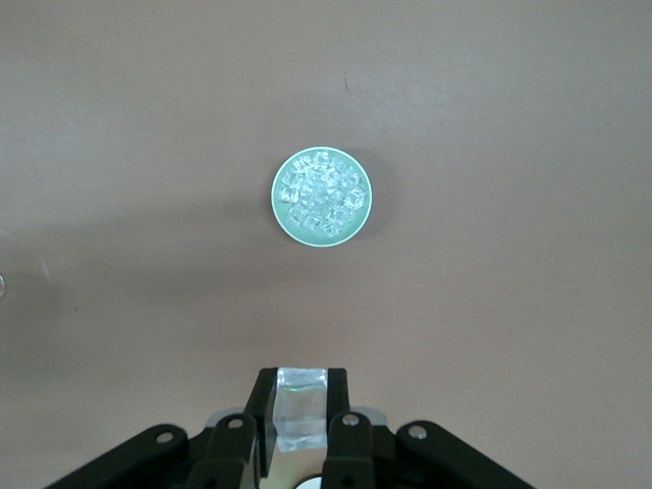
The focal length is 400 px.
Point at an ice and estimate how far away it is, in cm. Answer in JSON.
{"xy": [300, 404], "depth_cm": 14.1}
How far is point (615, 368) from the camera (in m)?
0.635
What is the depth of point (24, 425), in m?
0.691
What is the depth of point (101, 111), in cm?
55.2
